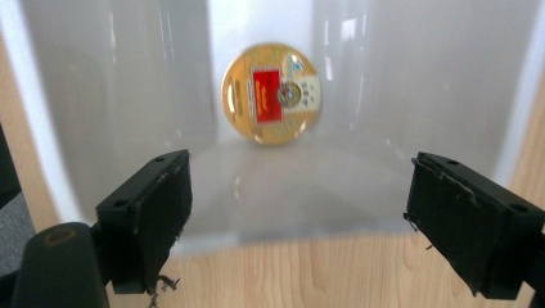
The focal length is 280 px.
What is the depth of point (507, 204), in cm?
6.4
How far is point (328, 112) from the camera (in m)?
0.230
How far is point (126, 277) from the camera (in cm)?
6.8
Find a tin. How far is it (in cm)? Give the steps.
Position in the image: (270, 93)
Edge pixels: (235, 58), (305, 128)
Span in pixels = √((305 - 235)² + (128 - 58)²) = 99 px
Physical span ≈ 7.2 cm
Depth = focal length × physical span / span in pixels = 280 × 7.2 / 99 = 20.4 cm
